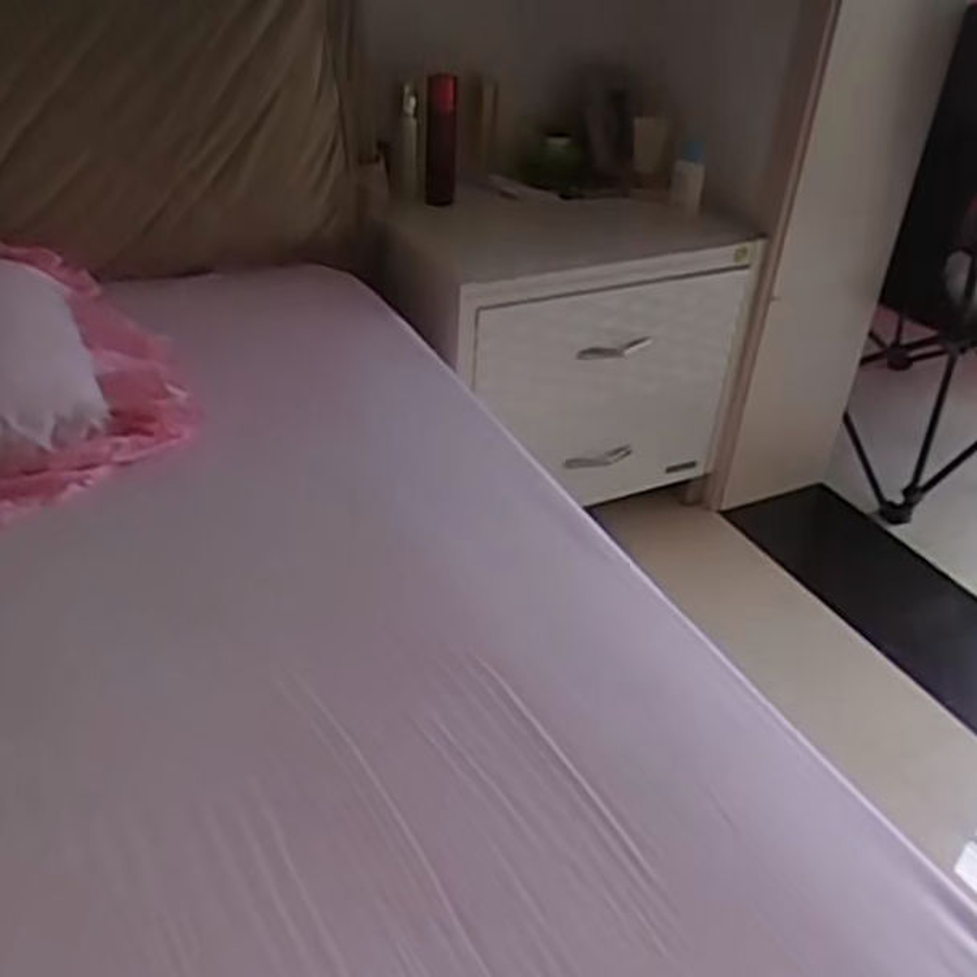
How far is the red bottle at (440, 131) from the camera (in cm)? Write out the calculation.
Endpoints: (442, 72), (440, 206)
True size ≈ 19.7 cm
Size in pixels = sqrt((442 - 440)^2 + (206 - 72)^2) = 134 px
Focal length ≈ 950 px
Depth = focal length * true size / size in pixels = 950 * 19.7 / 134 = 139.7 cm
